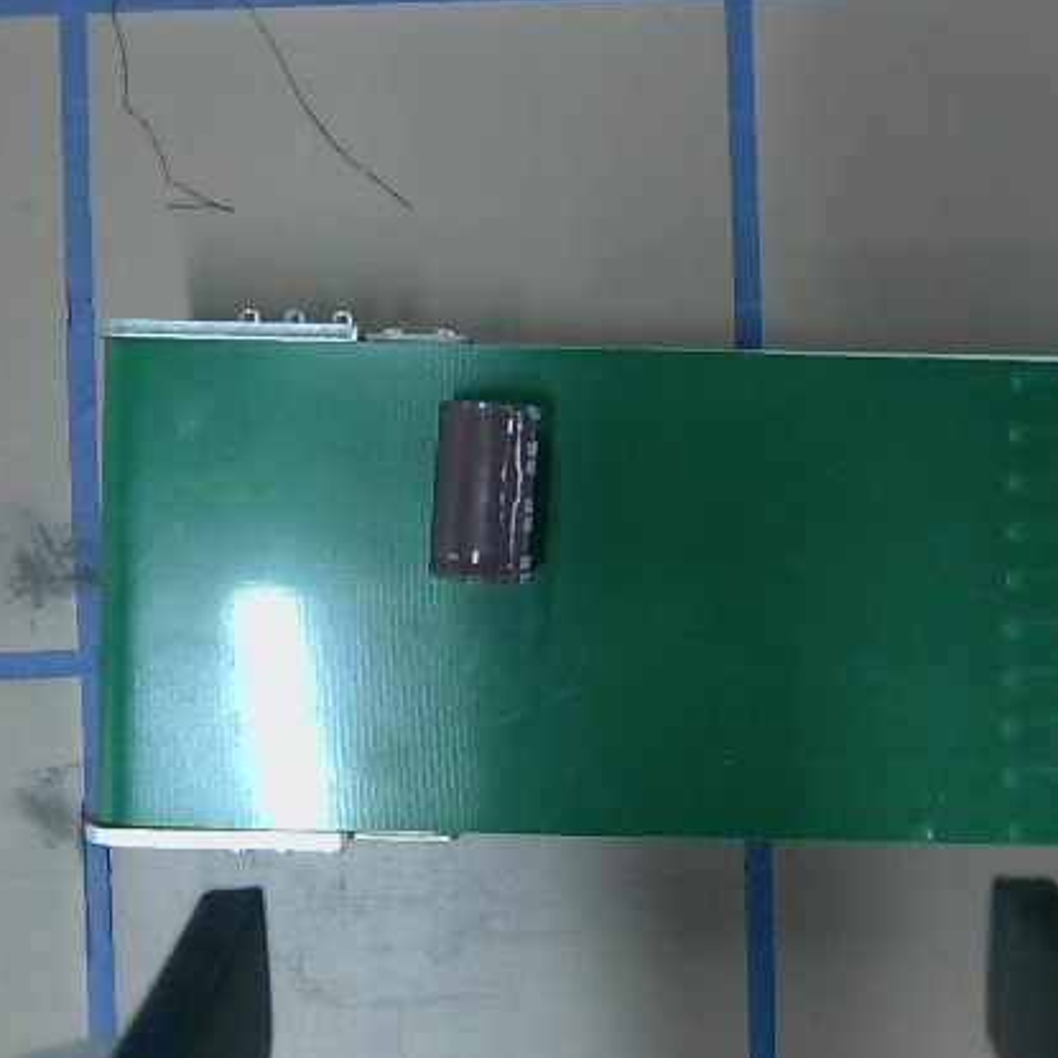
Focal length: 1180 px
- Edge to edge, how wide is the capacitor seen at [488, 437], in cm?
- 3 cm.
